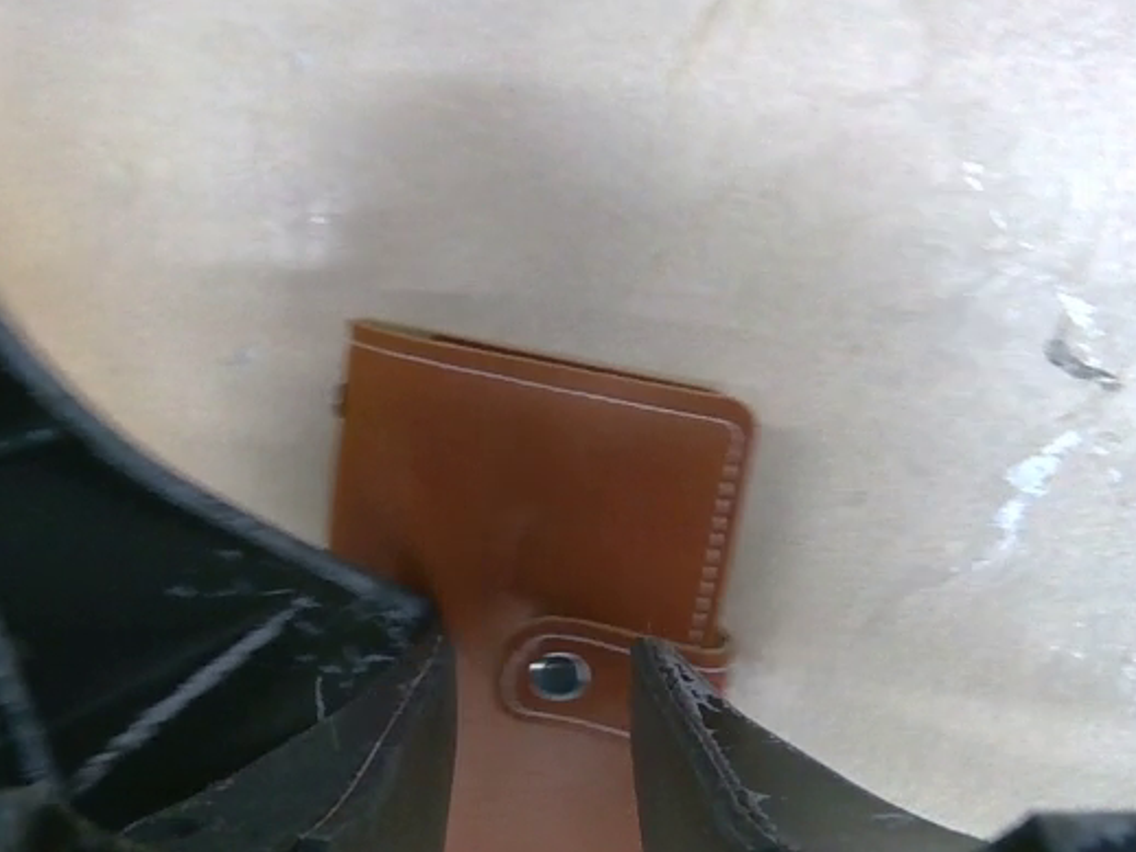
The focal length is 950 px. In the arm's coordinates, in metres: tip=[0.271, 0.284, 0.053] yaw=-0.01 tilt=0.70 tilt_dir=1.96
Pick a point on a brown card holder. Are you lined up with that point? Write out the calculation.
Brown card holder: at (543, 471)
Going straight down, the gripper lands at: (575, 632)
Error right in the picture ≈ -0.006 m
Error up in the picture ≈ 0.028 m
Picture right, in the arm's axes = (cos(yaw), sin(yaw)) = (cos(-0.01), sin(-0.01)) = (1.000, -0.010)
Picture up, in the arm's axes = (-sin(yaw), cos(yaw)) = (0.010, 1.000)
Move = error right × picture right + error up × picture up = -0.006 × (1.000, -0.010) + 0.028 × (0.010, 1.000) = (-0.006, 0.028) m
New position = tip + move = (0.271, 0.284) + (-0.006, 0.028) = (0.265, 0.312) m
Length of the move = √((-0.006)² + 0.028²) = 0.029 m
Lined up (within 0.02 m)? 0.029 ≥ 0.02, so no
